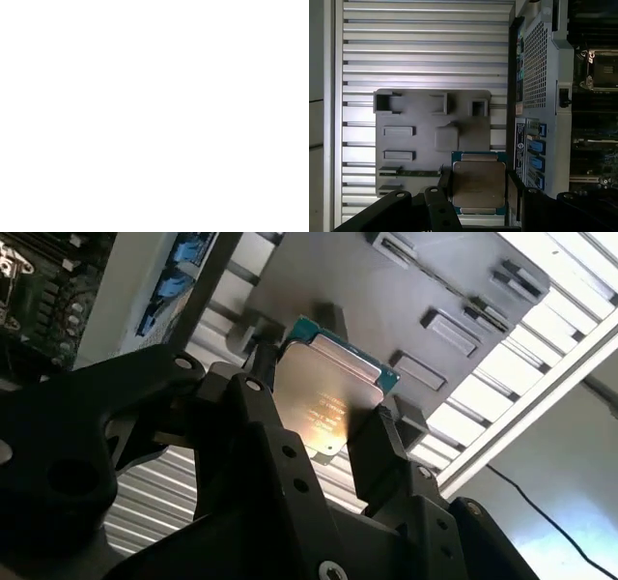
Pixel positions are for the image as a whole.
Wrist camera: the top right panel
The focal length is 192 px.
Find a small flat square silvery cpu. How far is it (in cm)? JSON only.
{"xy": [479, 186], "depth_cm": 15.5}
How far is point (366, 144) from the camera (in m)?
0.37
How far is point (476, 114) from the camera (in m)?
0.35
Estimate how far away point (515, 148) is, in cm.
34.9
